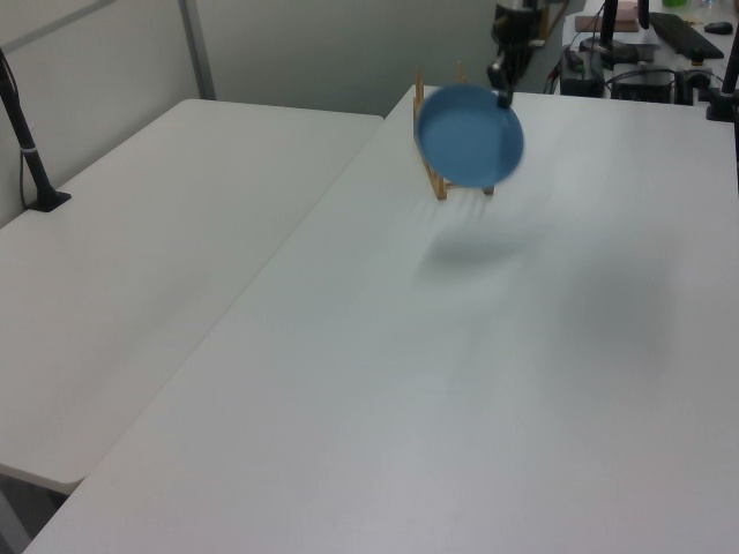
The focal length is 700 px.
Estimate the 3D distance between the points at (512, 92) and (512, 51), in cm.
9.2
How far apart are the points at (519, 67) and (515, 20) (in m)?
0.103
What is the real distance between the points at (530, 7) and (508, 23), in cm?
4.9
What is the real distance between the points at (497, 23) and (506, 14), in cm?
2.0
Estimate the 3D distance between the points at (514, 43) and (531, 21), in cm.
4.2
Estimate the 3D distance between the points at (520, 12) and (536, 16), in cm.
3.9
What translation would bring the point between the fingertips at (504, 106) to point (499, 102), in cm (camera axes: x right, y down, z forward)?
-1.1, -0.4, -1.7
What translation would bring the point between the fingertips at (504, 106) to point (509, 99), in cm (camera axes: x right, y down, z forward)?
0.6, -0.7, -2.1
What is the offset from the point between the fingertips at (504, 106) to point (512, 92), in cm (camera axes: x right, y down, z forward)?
1.0, -1.9, -2.2
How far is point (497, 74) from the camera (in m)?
1.155
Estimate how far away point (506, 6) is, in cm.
109.9
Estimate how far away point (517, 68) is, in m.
1.187
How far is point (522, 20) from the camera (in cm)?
110.9
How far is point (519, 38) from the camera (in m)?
1.130
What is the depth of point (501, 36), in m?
1.139
